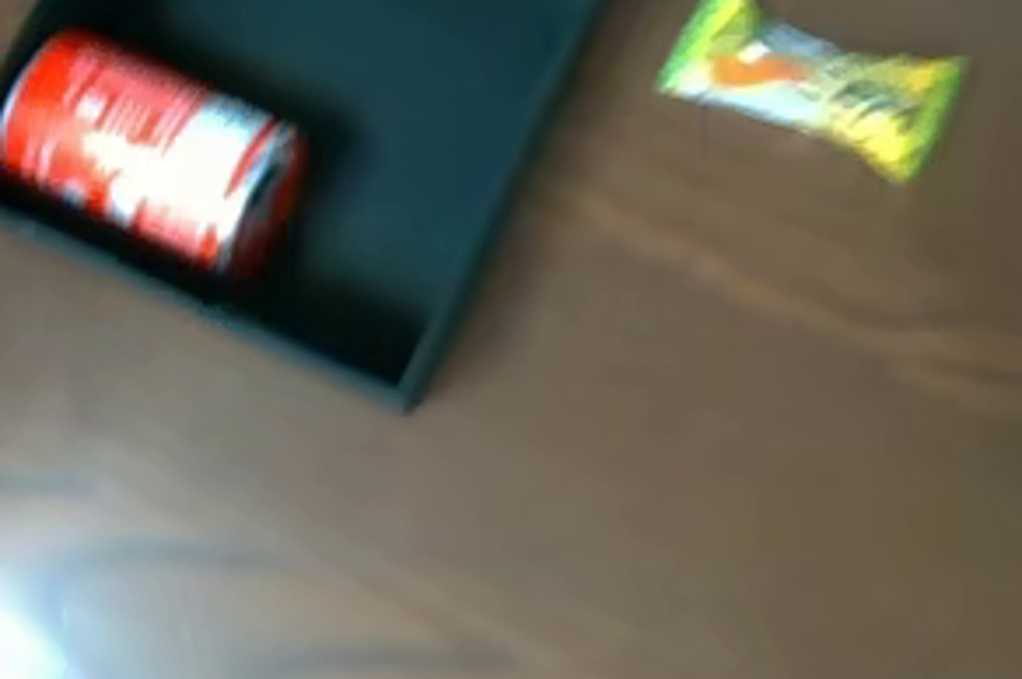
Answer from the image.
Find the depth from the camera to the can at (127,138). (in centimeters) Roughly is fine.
Approx. 44 cm.
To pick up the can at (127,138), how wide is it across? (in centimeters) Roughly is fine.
Approx. 6 cm.
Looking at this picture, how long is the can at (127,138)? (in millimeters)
Approx. 118 mm.
